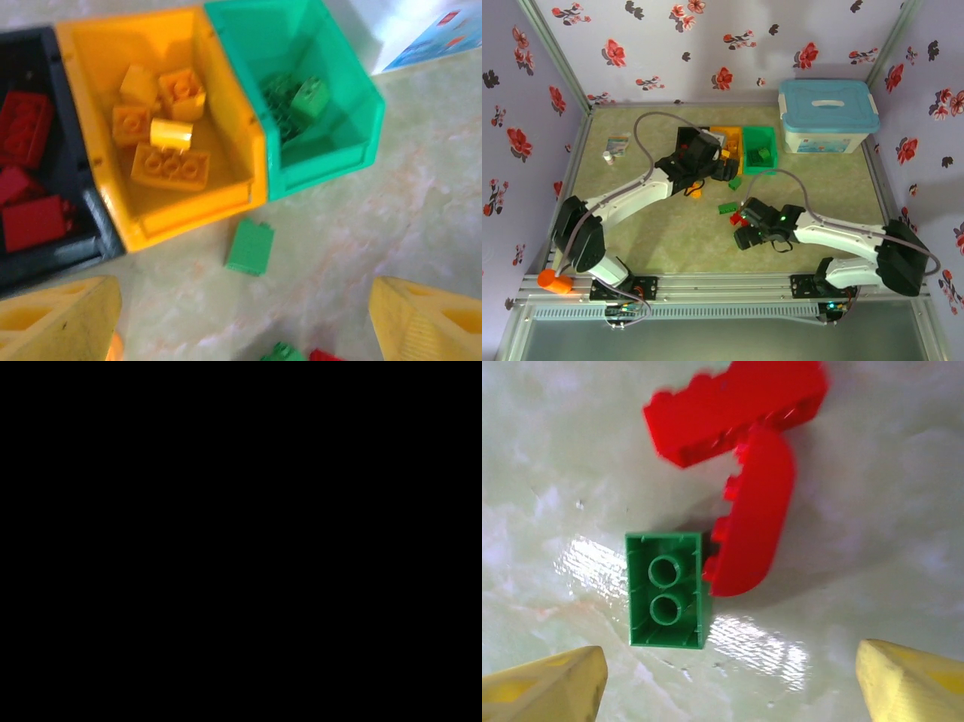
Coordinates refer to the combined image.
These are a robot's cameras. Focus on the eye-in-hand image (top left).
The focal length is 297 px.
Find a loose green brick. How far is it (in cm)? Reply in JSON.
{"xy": [250, 246], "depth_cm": 24.3}
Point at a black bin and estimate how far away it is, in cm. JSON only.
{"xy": [45, 260], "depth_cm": 20.1}
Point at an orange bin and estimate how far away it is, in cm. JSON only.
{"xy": [188, 218], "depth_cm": 23.5}
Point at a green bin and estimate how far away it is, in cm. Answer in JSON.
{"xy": [323, 161], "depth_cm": 26.7}
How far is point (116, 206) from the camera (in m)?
0.20
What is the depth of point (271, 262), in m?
0.27
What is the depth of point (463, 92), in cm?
39.9
